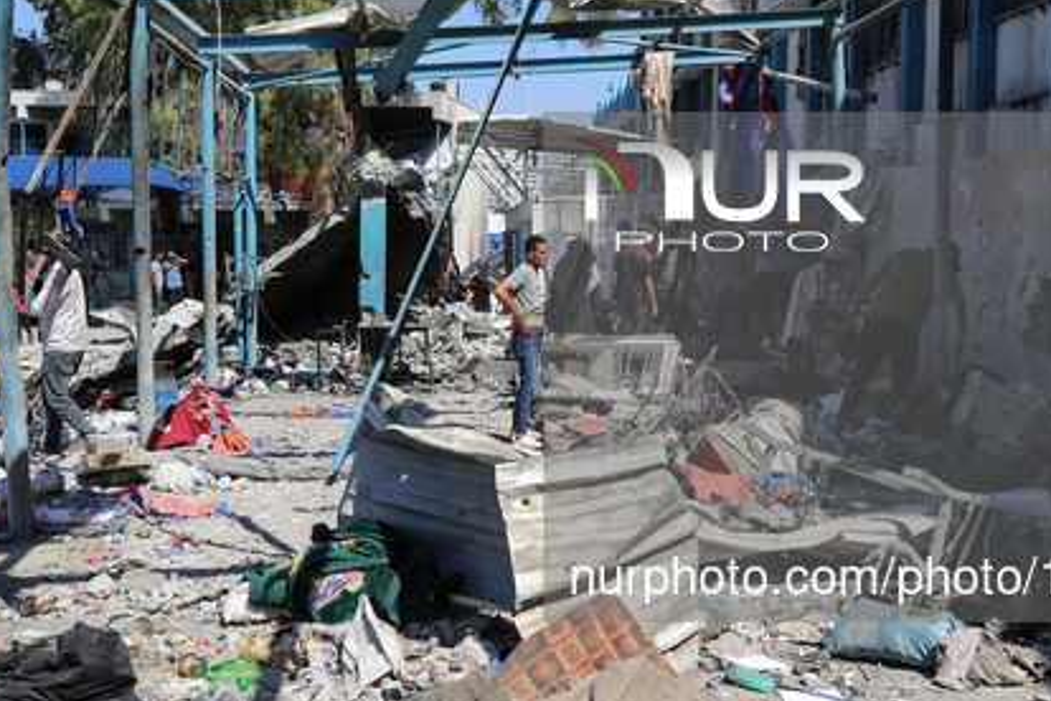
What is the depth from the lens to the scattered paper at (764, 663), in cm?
477.3
